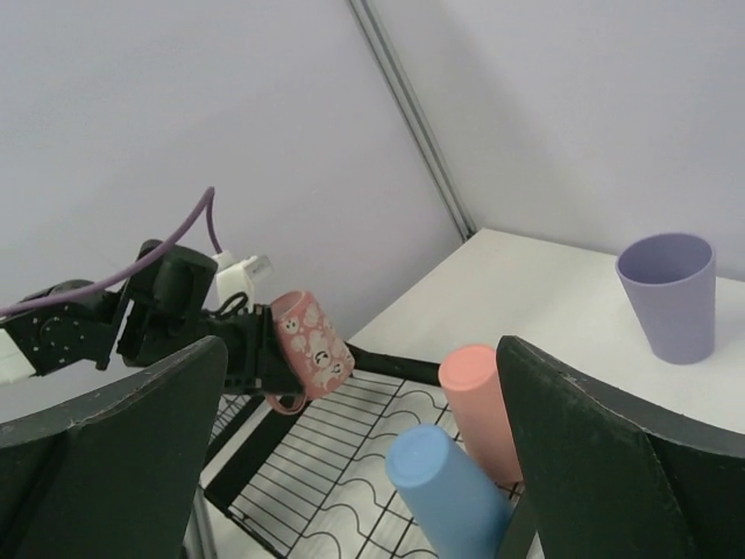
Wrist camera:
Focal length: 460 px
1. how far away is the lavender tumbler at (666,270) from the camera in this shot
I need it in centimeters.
50.1
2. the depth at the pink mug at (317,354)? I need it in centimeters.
53.8
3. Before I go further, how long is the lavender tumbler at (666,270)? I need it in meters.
0.141
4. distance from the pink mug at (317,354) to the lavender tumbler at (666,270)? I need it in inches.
15.9
